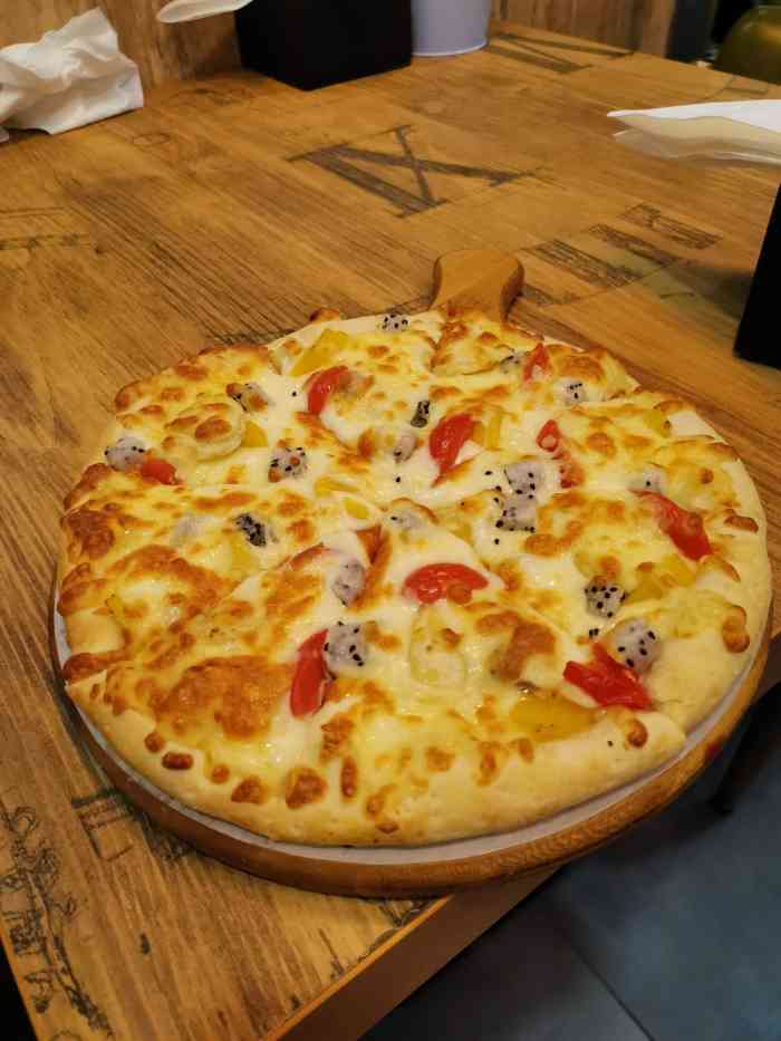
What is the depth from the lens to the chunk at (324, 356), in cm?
36.6
